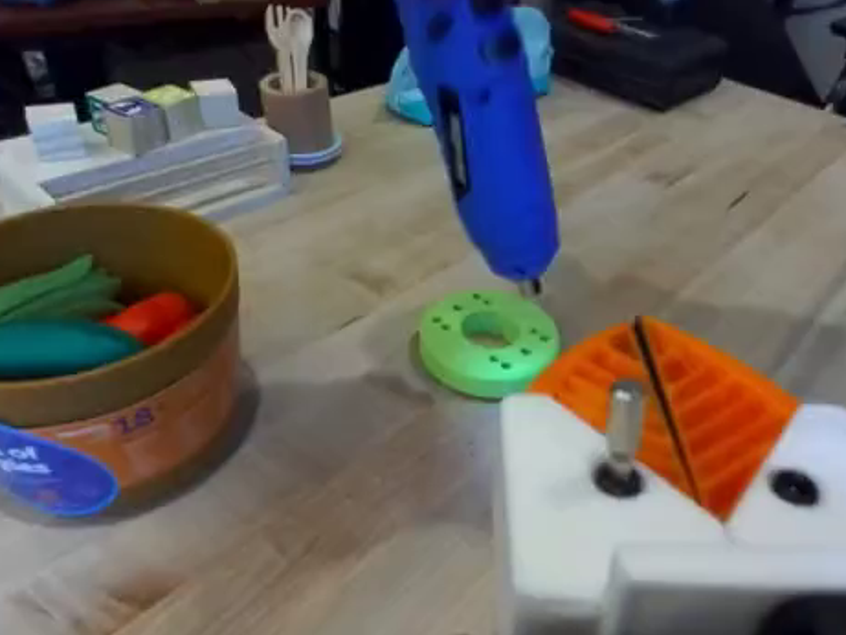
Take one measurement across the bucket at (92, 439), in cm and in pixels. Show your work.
Real size ≈ 15.2 cm
Edge pixels: (62, 208), (62, 516)
Size in pixels = 516 - 208 = 308 px
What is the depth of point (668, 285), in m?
0.51
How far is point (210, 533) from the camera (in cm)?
31.3
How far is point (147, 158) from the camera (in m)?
0.49
